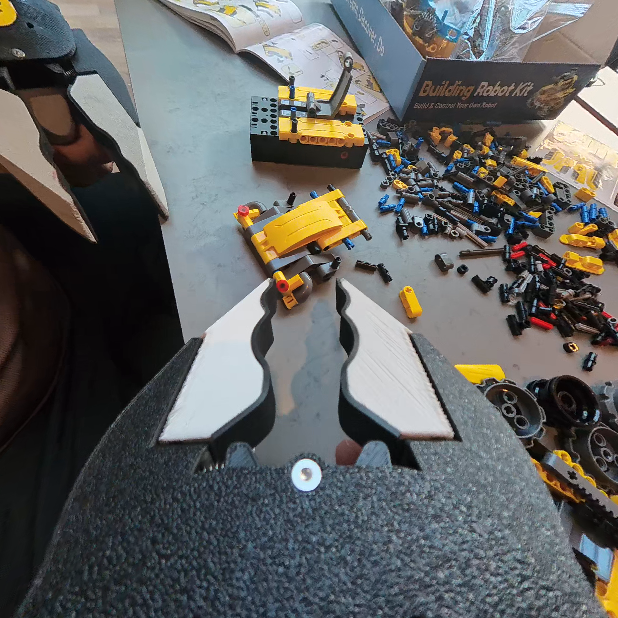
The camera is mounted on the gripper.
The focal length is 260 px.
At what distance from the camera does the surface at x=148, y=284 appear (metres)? 0.35 m
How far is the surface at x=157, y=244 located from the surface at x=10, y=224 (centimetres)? 14 cm
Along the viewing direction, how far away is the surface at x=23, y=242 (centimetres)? 29 cm
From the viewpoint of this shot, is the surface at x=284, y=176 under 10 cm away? nope
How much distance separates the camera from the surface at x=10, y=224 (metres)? 0.29 m
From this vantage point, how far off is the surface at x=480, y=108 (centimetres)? 30 cm
